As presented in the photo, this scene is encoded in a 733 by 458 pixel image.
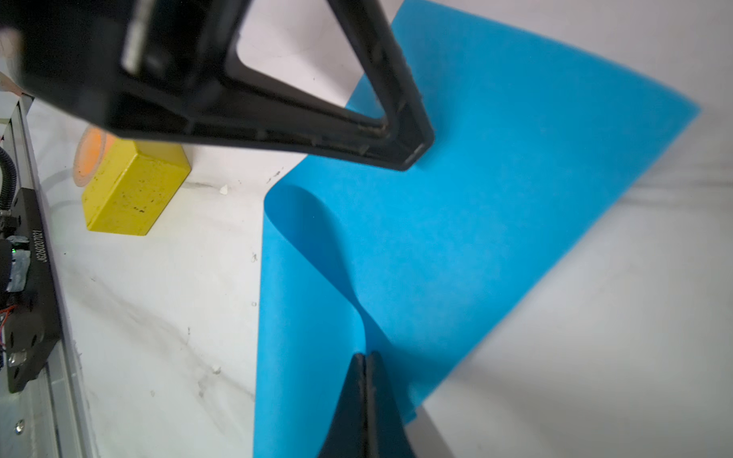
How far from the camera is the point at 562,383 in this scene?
0.253 feet

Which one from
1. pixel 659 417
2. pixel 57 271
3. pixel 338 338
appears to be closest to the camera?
pixel 659 417

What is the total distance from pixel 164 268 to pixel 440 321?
0.168 metres

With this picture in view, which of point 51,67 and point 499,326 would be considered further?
point 499,326

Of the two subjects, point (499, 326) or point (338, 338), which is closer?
point (499, 326)

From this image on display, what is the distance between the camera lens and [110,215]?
0.516ft

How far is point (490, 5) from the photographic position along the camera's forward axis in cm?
9.6

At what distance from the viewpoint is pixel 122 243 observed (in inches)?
7.59

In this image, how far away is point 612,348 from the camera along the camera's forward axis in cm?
7.3

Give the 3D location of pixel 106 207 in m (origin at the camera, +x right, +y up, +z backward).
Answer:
(-0.150, 0.012, -0.152)

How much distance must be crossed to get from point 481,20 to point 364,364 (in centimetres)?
12.0

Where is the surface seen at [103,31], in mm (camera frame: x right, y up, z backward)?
(-44, 31, -43)

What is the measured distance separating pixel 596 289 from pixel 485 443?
0.053 m

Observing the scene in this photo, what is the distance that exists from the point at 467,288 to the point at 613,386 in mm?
41

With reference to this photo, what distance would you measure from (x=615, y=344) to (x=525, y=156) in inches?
2.09

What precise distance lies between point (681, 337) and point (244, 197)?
0.543 ft

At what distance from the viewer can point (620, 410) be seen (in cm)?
7.2

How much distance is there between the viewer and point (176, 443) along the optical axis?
5.58 inches

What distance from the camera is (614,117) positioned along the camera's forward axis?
0.247 feet

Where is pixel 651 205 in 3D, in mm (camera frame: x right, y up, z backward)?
(76, 6, -72)

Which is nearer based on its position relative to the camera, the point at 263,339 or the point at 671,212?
the point at 671,212

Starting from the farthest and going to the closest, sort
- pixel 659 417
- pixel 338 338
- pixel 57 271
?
pixel 57 271 > pixel 338 338 > pixel 659 417

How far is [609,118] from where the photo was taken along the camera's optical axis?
7.6 centimetres
